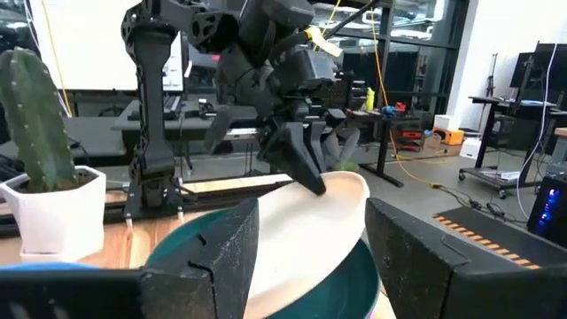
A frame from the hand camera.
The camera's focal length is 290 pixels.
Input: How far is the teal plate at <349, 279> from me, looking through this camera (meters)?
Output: 0.26
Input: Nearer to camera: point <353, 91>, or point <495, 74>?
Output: point <353, 91>
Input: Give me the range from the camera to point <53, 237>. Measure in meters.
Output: 0.46
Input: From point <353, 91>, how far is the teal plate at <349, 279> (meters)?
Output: 2.68
